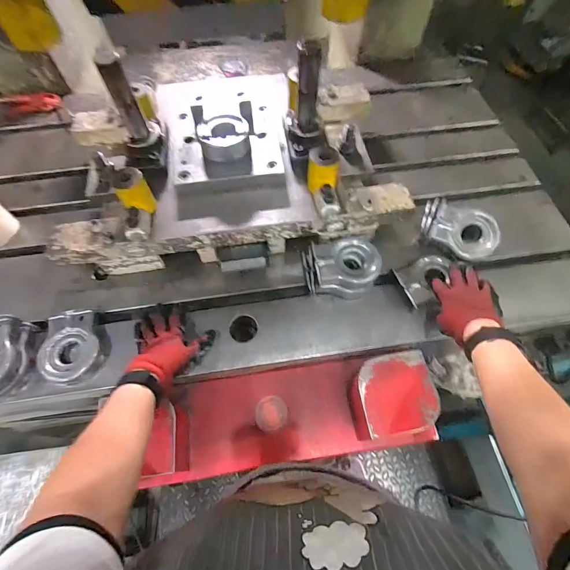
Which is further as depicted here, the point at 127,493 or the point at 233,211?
the point at 233,211

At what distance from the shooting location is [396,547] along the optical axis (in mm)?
210

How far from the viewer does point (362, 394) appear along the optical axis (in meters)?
0.516

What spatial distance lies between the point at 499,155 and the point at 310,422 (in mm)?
729

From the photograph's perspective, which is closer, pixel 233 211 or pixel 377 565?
pixel 377 565

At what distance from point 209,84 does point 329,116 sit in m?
0.271

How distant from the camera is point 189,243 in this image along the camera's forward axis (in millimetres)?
584

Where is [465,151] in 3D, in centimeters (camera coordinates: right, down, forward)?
(44.7, -33.2, 80.6)

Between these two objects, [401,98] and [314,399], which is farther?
[401,98]

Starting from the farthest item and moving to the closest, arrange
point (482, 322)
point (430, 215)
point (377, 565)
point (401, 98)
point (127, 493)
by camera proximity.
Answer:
point (401, 98) > point (430, 215) > point (482, 322) > point (127, 493) > point (377, 565)

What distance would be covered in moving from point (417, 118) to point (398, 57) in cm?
26.9

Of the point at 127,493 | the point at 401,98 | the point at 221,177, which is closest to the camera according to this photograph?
the point at 127,493

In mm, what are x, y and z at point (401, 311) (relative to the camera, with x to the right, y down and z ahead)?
(218, 49, 610)

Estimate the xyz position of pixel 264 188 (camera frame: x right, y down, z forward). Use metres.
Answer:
(-0.038, -0.178, 0.598)

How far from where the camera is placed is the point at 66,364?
546 millimetres

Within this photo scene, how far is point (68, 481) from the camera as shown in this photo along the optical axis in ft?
0.972

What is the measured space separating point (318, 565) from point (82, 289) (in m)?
0.650

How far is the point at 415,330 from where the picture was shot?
1.918ft

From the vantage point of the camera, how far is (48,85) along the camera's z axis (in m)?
0.908

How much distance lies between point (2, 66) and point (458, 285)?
121.5 cm

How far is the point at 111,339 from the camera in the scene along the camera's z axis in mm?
571

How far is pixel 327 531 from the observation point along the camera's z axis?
8.87 inches

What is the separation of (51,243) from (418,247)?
2.336ft
